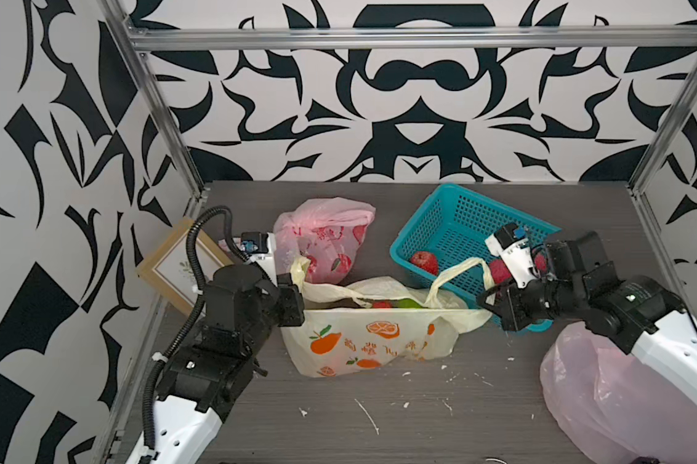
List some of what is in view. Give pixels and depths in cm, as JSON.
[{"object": "smooth red apple with stem", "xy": [421, 259], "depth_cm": 100.9}]
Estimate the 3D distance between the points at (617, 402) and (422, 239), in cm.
52.3
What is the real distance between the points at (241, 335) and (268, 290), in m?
0.119
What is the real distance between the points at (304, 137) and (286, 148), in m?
0.064
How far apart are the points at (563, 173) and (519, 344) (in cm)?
53.3
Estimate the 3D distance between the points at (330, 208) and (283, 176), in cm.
33.5
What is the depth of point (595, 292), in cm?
57.3
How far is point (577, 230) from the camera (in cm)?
58.5
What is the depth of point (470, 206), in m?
1.086
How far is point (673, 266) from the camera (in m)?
1.137
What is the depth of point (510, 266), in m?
0.677
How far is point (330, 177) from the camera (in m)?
1.251
